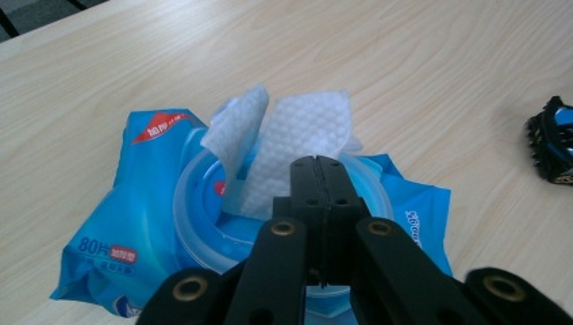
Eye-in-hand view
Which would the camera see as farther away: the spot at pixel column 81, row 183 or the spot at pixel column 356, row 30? The spot at pixel column 356, row 30
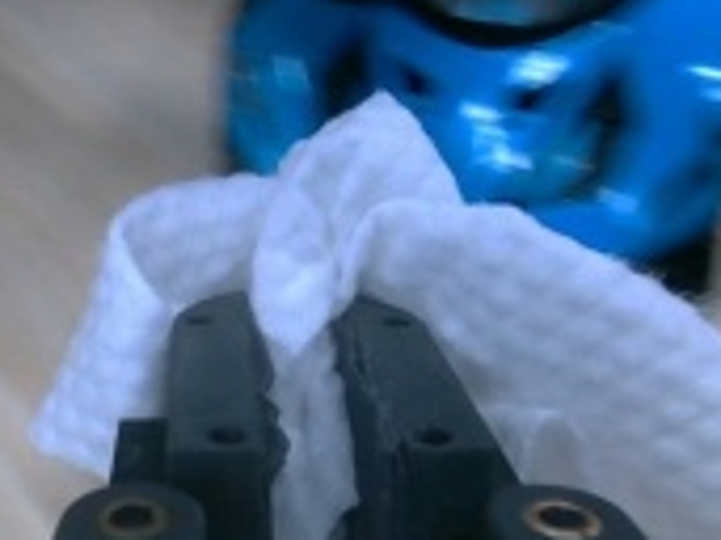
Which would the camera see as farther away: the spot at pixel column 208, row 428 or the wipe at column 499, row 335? The wipe at column 499, row 335
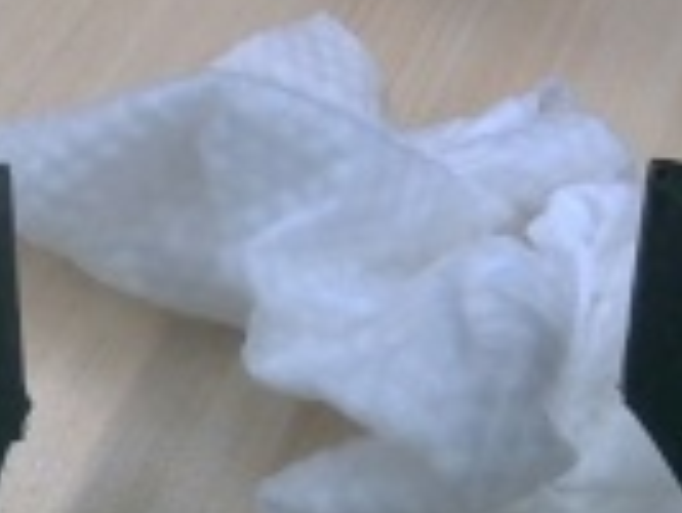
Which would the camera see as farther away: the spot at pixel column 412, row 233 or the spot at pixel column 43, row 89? The spot at pixel column 43, row 89
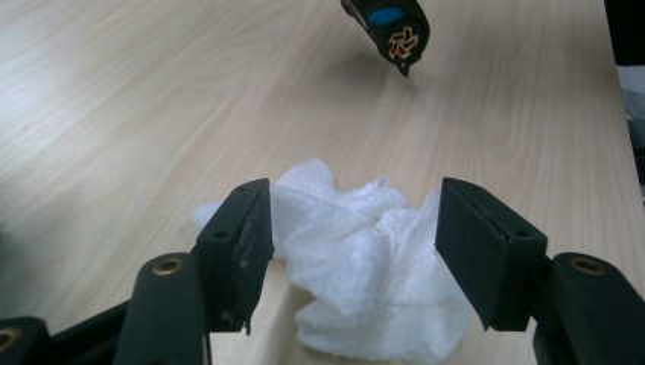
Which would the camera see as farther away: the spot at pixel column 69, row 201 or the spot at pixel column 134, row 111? The spot at pixel column 134, row 111
